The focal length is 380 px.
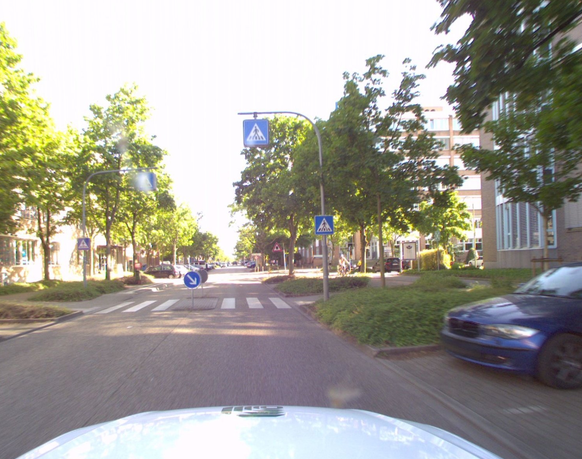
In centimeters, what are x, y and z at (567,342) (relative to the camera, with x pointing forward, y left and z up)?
(453, -304, -127)

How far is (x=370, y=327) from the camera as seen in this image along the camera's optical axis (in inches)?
277

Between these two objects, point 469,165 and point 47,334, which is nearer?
point 47,334

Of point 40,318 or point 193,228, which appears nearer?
point 40,318

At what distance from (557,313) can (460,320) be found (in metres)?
1.03

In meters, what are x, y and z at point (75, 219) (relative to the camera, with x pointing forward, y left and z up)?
(26.75, 16.19, 0.74)

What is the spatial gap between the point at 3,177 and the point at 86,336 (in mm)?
6084

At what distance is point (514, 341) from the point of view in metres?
4.61

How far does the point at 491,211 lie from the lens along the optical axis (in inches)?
1136

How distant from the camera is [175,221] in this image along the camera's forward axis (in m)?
48.2

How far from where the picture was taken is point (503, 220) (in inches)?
1052

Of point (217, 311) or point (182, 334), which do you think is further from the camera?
point (217, 311)

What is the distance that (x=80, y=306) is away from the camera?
46.8ft

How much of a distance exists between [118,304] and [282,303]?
6981 mm

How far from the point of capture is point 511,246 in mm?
25877

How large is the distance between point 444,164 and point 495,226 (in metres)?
18.9

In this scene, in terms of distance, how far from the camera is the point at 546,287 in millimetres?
5643

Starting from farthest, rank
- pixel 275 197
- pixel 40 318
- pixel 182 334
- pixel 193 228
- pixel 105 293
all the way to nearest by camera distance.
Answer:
pixel 193 228 > pixel 275 197 > pixel 105 293 > pixel 40 318 > pixel 182 334

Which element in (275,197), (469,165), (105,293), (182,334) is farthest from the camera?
(275,197)

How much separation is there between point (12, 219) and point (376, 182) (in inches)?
448

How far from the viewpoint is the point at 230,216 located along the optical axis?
56.7m

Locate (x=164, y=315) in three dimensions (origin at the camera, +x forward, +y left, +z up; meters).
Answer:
(10.96, 3.89, -2.58)

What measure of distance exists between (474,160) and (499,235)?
17.3m
